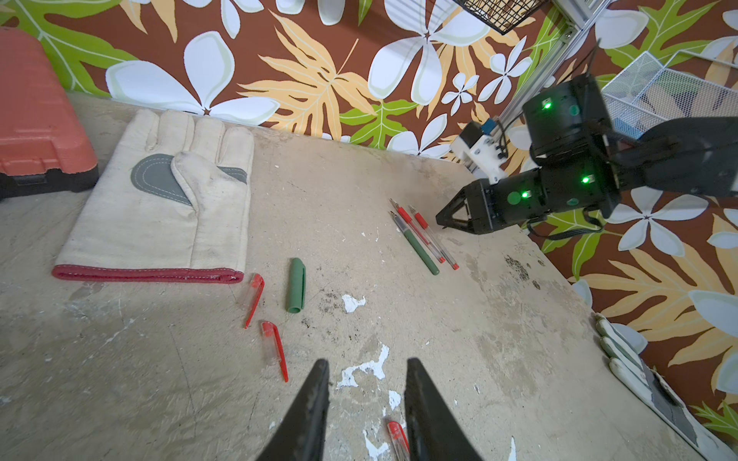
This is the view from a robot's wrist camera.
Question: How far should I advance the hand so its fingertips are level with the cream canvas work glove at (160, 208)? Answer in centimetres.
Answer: 17.6 centimetres

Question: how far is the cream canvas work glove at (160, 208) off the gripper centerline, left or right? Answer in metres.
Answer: Left: 0.206 metres

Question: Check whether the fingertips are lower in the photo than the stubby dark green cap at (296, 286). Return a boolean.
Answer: True

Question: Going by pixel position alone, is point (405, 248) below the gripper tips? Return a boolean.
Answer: False

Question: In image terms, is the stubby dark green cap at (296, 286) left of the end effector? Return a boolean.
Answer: True

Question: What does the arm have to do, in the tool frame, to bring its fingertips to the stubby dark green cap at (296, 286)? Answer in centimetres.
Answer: Left: 7.3 centimetres, down: 8.2 centimetres and forward: 15.1 centimetres

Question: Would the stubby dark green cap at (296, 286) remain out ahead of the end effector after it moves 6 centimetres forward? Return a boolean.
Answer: True

